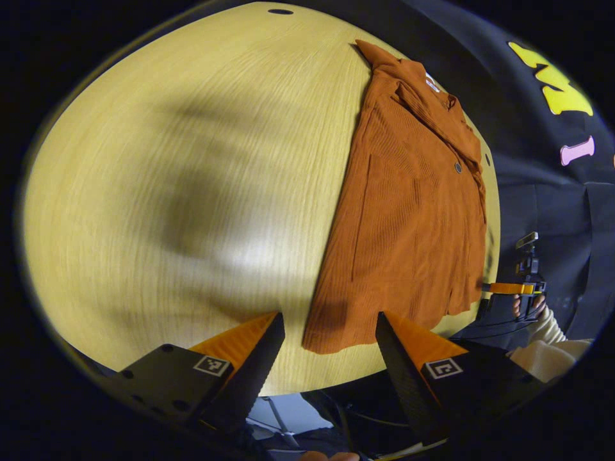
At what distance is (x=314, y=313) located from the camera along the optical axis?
0.159m

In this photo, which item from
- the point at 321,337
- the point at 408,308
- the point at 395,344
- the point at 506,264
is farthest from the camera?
the point at 506,264

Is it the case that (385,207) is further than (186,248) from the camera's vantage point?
Yes

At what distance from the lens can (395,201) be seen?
193 mm

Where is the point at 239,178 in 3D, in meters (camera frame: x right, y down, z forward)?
(-0.049, -0.041, 0.135)

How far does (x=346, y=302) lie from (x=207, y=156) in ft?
0.572

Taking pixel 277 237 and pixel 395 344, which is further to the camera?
pixel 277 237

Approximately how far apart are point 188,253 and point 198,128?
10.0 centimetres

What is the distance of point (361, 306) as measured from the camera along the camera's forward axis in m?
0.175

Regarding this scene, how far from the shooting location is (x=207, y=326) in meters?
0.123

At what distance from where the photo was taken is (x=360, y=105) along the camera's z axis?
0.604ft

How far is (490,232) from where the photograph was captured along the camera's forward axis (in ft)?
1.395

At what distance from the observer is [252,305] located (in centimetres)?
13.9

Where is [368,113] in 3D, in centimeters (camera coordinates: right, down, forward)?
(5.9, -14.3, 17.8)

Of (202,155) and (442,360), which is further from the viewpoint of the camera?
(202,155)

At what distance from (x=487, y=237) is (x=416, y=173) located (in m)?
0.421

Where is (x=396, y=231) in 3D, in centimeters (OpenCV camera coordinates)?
(8.9, 0.1, 19.1)

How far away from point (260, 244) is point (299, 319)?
0.077 metres

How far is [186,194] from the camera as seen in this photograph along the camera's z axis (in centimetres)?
11.9

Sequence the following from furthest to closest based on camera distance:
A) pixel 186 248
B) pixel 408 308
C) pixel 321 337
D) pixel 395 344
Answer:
pixel 408 308
pixel 321 337
pixel 186 248
pixel 395 344

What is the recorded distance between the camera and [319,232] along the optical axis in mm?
164

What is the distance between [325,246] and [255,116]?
5.32 inches

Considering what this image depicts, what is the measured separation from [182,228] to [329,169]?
126 mm
